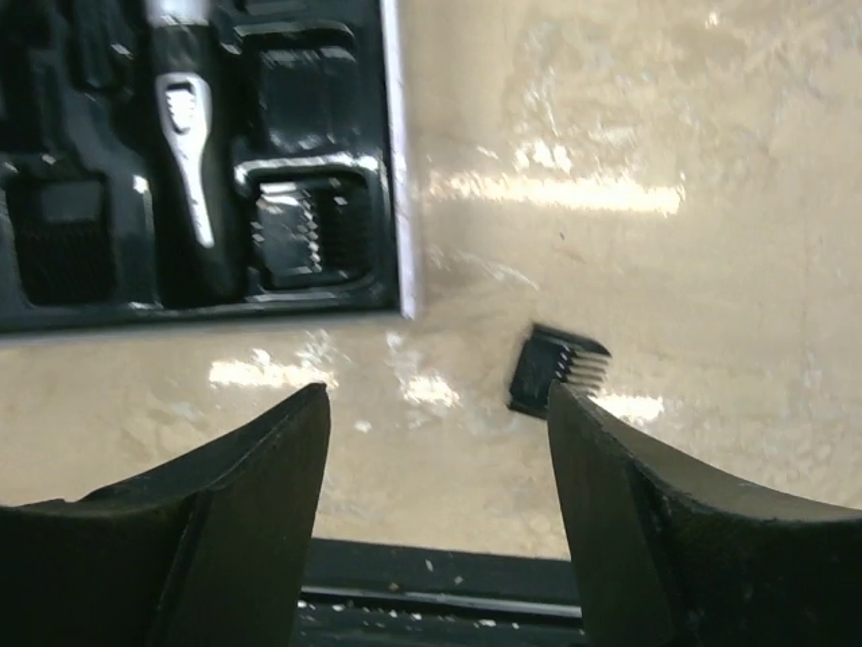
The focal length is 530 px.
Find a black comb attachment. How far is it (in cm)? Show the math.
Pixel: (555, 356)
Edge pixels: (517, 364), (599, 388)
Size in pixels = √((599 − 517)² + (388 − 364)²) = 85 px
True size ≈ 4.7 cm
Depth = focal length × true size ÷ size in pixels = 530 × 4.7 ÷ 85 = 29.3 cm
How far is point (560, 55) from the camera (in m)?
0.270
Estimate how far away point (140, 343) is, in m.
0.307
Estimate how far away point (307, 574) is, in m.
0.320
